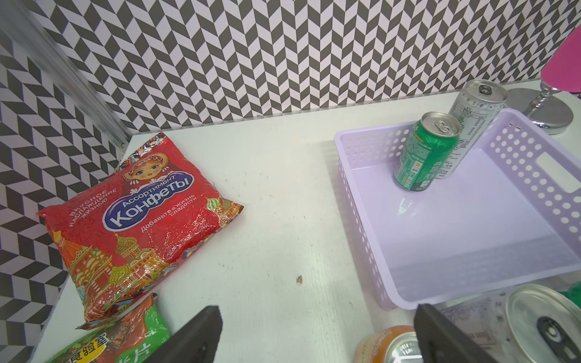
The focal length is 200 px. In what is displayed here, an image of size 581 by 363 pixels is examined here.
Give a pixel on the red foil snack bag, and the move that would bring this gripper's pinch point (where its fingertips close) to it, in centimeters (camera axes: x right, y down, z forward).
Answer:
[135, 213], offset (-26.5, -2.4, 21.4)

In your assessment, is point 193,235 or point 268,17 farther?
point 268,17

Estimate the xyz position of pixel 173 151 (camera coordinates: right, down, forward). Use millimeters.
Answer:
(-266, -80, 400)

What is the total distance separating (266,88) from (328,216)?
328mm

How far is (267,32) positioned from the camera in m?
0.403

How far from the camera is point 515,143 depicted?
37.3 cm

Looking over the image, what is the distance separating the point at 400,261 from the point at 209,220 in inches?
11.35

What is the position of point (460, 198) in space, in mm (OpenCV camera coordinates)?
(266, 5, 359)

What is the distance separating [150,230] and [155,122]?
322 mm

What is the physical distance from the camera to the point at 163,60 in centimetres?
40.5

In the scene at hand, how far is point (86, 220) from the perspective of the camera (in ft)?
1.015

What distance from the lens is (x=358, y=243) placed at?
31.7 cm

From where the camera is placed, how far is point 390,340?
0.161 meters

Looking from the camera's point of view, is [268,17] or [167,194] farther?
[268,17]

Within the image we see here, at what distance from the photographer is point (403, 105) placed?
0.539 m

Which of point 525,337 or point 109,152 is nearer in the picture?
point 525,337

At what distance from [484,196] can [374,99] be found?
1.107ft

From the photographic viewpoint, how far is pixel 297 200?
1.193 feet
